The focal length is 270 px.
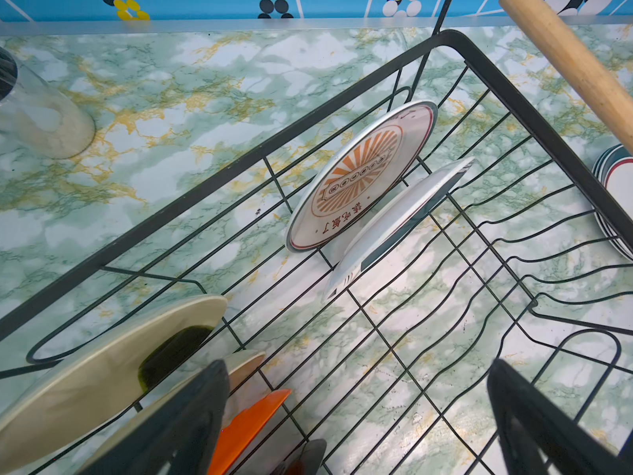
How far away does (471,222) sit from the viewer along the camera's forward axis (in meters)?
0.323

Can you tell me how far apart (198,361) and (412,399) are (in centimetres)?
23.8

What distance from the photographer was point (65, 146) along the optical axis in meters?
0.336

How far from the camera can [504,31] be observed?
0.385 meters

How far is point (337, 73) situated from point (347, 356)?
0.353m

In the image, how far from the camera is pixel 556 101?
36.5 cm

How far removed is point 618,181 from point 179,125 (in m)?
0.621

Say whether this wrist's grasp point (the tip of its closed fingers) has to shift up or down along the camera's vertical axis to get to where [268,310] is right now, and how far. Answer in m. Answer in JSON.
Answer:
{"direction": "down", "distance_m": 0.031}

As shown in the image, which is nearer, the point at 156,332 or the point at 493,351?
the point at 156,332

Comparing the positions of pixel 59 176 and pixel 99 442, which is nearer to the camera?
pixel 99 442

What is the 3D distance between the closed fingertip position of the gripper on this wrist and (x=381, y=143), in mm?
184

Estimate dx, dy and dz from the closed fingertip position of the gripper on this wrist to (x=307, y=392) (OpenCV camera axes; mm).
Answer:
(-21, 111, 208)

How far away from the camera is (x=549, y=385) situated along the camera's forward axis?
0.972 ft

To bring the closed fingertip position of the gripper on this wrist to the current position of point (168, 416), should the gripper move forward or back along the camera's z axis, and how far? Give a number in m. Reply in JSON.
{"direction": "back", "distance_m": 0.018}

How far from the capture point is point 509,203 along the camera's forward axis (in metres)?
0.333

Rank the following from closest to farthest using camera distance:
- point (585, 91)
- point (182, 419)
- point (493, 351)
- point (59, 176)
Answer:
point (182, 419), point (585, 91), point (493, 351), point (59, 176)

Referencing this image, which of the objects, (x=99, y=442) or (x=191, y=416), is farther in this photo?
(x=99, y=442)

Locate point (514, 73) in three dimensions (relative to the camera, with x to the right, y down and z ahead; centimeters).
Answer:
(32.1, -24.9, 37.3)

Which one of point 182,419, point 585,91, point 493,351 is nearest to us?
point 182,419

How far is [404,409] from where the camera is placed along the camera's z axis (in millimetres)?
297

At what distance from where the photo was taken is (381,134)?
0.210m

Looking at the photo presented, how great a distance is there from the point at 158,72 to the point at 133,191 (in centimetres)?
15.3

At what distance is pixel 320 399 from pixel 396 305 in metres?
0.128

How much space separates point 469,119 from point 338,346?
0.347 meters

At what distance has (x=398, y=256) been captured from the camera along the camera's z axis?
0.322m

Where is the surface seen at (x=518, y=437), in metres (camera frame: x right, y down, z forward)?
(0.054, 0.051, 0.067)

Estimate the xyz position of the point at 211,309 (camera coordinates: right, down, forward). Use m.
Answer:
(-0.089, 0.058, 0.255)
